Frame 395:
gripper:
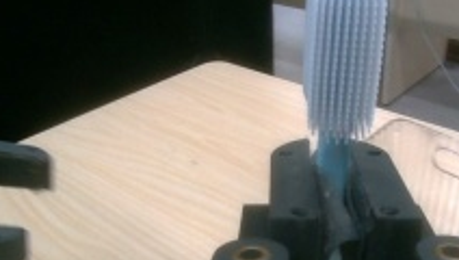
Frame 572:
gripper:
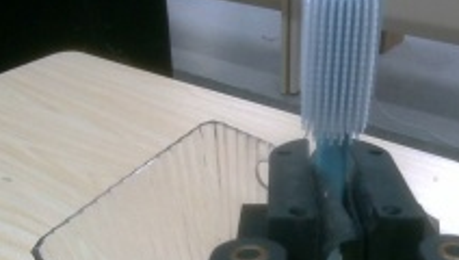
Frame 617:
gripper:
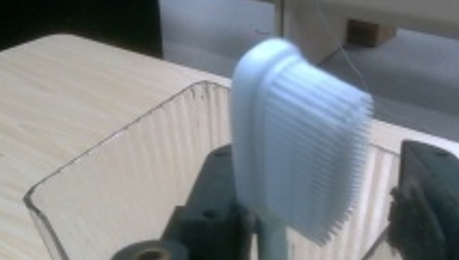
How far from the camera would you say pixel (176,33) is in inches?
87.0 in
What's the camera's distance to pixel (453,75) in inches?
69.3 in
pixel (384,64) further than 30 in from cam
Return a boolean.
true
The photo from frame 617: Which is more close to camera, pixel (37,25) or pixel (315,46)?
pixel (37,25)
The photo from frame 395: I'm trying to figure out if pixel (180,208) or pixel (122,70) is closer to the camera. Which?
pixel (180,208)
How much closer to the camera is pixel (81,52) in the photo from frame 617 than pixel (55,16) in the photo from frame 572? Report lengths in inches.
28.6 in
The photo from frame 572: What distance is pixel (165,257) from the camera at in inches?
8.3 in
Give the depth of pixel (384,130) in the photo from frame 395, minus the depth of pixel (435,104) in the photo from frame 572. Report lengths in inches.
-52.6 in
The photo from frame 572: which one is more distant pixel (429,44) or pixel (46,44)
pixel (429,44)
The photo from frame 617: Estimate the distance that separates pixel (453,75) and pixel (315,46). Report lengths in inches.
22.1 in
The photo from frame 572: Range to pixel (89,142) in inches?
16.5 in
